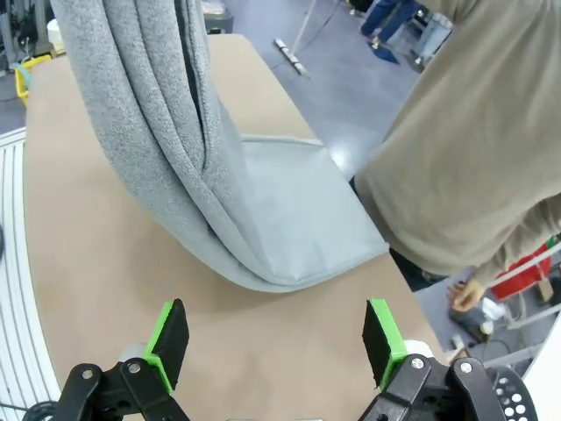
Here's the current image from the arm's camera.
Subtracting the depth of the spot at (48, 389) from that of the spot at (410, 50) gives 298.5 centimetres.
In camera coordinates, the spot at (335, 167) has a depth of 64.2 centimetres.
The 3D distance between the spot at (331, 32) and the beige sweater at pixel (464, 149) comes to 309.4 centimetres.
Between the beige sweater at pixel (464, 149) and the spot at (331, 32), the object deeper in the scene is the spot at (331, 32).
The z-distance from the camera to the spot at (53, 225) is 40.8 centimetres.
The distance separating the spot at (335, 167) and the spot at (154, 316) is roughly 44.3 centimetres.
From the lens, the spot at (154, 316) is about 40.2 centimetres away.
